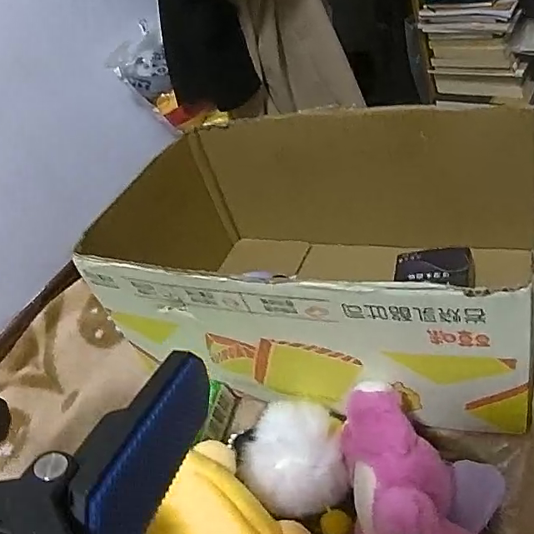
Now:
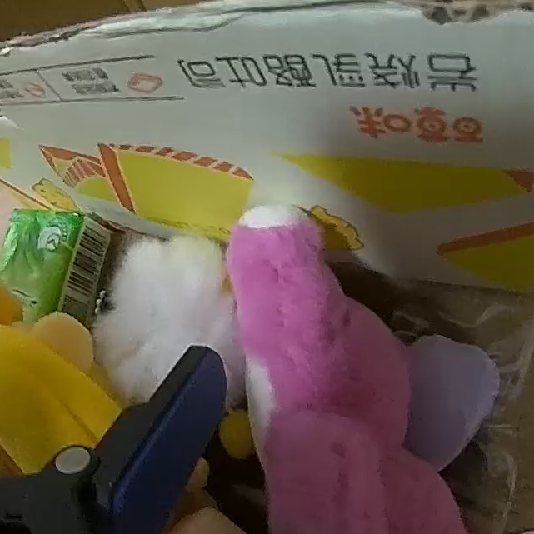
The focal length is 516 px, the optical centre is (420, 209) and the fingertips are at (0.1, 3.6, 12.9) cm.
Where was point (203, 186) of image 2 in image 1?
[328, 369]
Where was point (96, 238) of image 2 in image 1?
[226, 399]
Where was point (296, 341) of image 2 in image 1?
[390, 450]
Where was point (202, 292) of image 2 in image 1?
[319, 432]
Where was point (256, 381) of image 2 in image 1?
[363, 474]
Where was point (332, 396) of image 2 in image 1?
[411, 479]
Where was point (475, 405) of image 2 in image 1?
[490, 496]
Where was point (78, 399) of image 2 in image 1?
[234, 492]
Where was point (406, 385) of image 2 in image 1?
[450, 482]
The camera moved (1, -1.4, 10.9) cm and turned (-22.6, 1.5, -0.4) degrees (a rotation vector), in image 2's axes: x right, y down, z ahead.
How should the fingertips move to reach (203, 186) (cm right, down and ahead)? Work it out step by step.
In image 1: (328, 369)
Lens distortion: noticeable, but triangulation still works here
Without the rotation = (328, 369) rotated by (22.6, -1.5, 0.4) degrees = (317, 160)
Parallax in x = 317 − 203 = 114 px
Pixels from centre = 317 − 420 = -103 px
Depth = (focal length × move right − pixels from centre × move ahead) / parallax = (516 × 1 − (-103) × 10.9) / 114 = (516 − (-1122.7)) / 114 = 1638.7 / 114 = 14.4 cm
Right of the camera ≈ -6.5 cm
Down from the camera ≈ -0.7 cm
From the fingertips = (right, down, depth) − fingertips = (-6.5, -0.7, 14.4) − (0.1, 3.6, 12.9) = (-6.6, -4.3, 1.5) cm
Would the fingertips close on that exact spot? no
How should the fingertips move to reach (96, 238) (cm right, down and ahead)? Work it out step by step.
In image 1: (226, 399)
Lens distortion: too large to triangulate
Estimated depth ≈ 17.8 cm
Right of the camera ≈ -13.1 cm
Down from the camera ≈ 1.2 cm
From the fingertips = (right, down, depth) − fingertips = (-13.1, 1.2, 17.8) − (0.1, 3.6, 12.9) = (-13.2, -2.4, 4.9) cm
Would the fingertips close on that exact spot? no
